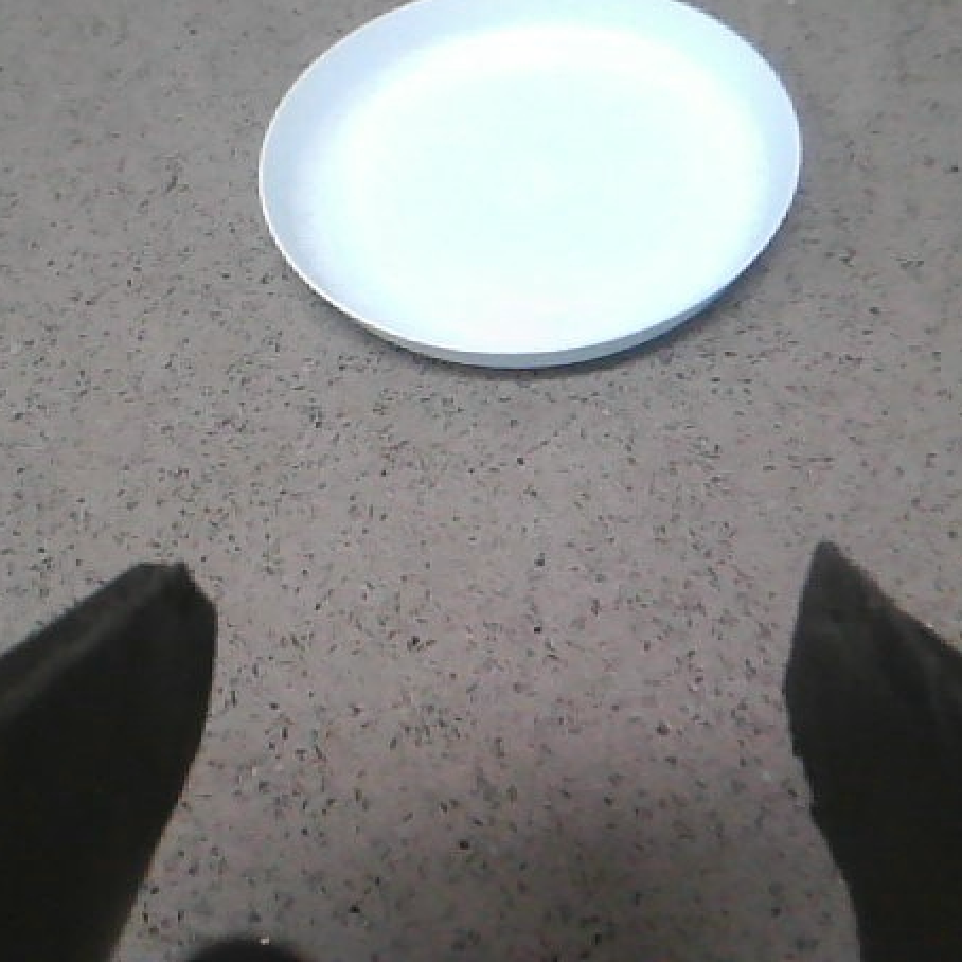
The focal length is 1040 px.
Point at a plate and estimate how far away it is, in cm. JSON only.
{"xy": [522, 172], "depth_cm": 37.8}
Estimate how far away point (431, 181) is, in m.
0.379
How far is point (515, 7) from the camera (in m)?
0.414
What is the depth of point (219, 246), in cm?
37.0
